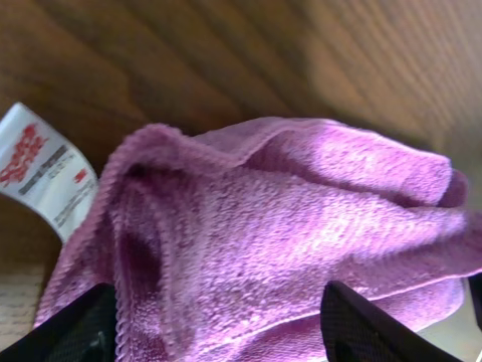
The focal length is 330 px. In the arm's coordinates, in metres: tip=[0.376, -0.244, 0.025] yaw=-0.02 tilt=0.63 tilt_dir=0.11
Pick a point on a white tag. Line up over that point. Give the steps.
White tag: at (26, 164)
Where the gripper would land: (180, 267)
Offset right in the image ≈ -0.037 m
Offset up in the image ≈ 0.038 m
Image right, in the arm's axes = (cos(yaw), sin(yaw)) = (cos(-0.02), sin(-0.02)) = (1.000, -0.020)
Image up, in the arm's axes = (-sin(yaw), cos(yaw)) = (0.020, 1.000)
Move = offset right × image right + offset up × image up = -0.037 × (1.000, -0.020) + 0.038 × (0.020, 1.000) = (-0.036, 0.039) m
Target = tip + move = (0.376, -0.244) + (-0.036, 0.039) = (0.340, -0.205) m
Length of the move = √((-0.036)² + 0.039²) = 0.053 m
Lined up already (within 0.02 m)? 0.053 ≥ 0.02, so no
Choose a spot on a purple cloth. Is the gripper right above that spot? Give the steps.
Purple cloth: at (225, 212)
Where the gripper would land: (180, 267)
Offset right in the image ≈ 0.021 m
Offset up in the image ≈ 0.013 m
Image right, in the arm's axes = (cos(yaw), sin(yaw)) = (cos(-0.02), sin(-0.02)) = (1.000, -0.020)
Image up, in the arm's axes = (-sin(yaw), cos(yaw)) = (0.020, 1.000)
Move = offset right × image right + offset up × image up = 0.021 × (1.000, -0.020) + 0.013 × (0.020, 1.000) = (0.021, 0.013) m
Target = tip + move = (0.376, -0.244) + (0.021, 0.013) = (0.397, -0.231) m
Length of the move = √(0.021² + 0.013²) = 0.025 m
Lined up (within 0.02 m)? 0.025 ≥ 0.02, so no
